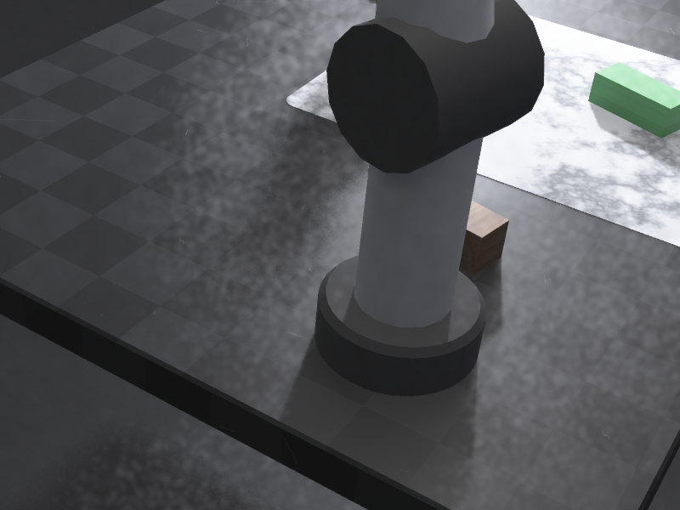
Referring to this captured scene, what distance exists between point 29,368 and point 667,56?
993 millimetres

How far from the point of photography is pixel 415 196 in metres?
0.529

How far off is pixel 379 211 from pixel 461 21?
0.356ft

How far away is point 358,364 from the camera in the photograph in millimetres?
575

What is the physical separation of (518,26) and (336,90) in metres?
0.090

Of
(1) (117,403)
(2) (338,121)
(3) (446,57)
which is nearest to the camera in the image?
(3) (446,57)

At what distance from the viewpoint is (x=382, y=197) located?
54.0 cm

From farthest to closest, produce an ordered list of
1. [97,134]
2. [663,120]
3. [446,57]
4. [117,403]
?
[117,403] → [663,120] → [97,134] → [446,57]

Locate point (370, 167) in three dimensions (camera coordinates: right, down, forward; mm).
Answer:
(15, -44, 545)

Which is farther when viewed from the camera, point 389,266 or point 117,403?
point 117,403

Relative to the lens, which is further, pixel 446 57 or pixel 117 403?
pixel 117 403

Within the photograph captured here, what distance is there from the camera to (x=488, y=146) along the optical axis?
80.9cm

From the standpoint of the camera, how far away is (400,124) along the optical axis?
494 mm

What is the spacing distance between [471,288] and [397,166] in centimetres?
12.9

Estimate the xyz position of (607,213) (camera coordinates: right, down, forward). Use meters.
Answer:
(0.184, -0.028, 0.748)

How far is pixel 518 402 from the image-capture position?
58.9 centimetres

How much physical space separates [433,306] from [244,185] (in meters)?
0.215

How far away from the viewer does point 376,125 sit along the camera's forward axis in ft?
1.659

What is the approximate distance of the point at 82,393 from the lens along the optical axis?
151.3 cm

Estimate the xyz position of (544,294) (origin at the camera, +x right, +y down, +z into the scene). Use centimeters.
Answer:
(12.6, 2.4, 66.9)

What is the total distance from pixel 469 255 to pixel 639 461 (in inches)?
6.80

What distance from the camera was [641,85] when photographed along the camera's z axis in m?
0.855
